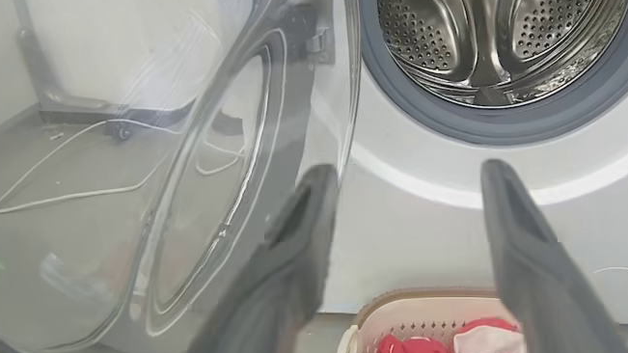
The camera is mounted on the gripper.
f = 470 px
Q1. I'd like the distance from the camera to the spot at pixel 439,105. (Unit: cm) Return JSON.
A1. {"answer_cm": 53.9}

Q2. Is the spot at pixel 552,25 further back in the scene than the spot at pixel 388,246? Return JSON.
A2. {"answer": true}

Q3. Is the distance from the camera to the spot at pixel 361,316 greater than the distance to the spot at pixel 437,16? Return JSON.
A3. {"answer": false}

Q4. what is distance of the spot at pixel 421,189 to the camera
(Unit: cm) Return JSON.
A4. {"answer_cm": 57.0}

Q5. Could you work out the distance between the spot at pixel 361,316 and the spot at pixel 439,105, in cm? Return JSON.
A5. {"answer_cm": 25.7}

